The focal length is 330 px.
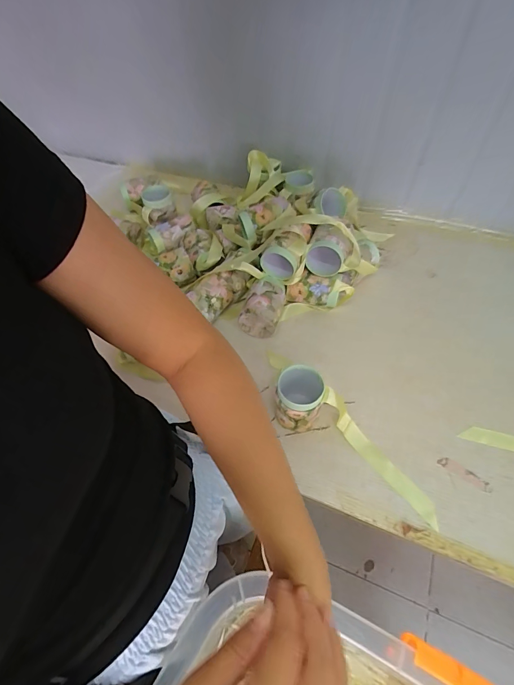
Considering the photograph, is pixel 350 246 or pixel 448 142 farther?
pixel 448 142

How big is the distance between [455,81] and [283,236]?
403mm

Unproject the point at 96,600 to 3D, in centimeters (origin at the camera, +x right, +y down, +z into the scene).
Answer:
(-11.4, 18.4, 23.6)

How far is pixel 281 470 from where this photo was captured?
25.6 centimetres

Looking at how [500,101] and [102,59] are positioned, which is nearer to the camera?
[500,101]

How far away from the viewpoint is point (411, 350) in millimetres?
591

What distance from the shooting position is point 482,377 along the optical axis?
55.1cm

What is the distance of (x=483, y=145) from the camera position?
2.445ft

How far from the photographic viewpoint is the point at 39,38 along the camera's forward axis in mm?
869

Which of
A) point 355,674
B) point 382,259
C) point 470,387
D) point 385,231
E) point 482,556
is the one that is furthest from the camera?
point 385,231

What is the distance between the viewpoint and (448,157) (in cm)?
78.6

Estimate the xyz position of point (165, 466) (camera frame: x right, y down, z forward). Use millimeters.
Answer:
(-87, 118, 316)

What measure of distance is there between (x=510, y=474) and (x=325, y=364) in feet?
1.026

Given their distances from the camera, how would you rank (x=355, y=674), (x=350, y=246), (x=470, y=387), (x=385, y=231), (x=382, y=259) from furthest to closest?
(x=385, y=231), (x=382, y=259), (x=350, y=246), (x=470, y=387), (x=355, y=674)

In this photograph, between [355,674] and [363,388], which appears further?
[363,388]

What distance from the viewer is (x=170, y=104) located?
32.70 inches

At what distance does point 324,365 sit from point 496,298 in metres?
0.348

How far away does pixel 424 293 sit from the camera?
671 mm

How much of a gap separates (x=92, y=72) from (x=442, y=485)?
121.6 cm

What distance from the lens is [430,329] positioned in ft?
1.987

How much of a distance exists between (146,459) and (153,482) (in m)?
0.021

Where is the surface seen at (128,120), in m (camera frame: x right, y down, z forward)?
(-0.348, -0.604, 0.904)

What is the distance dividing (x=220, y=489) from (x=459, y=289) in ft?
1.923
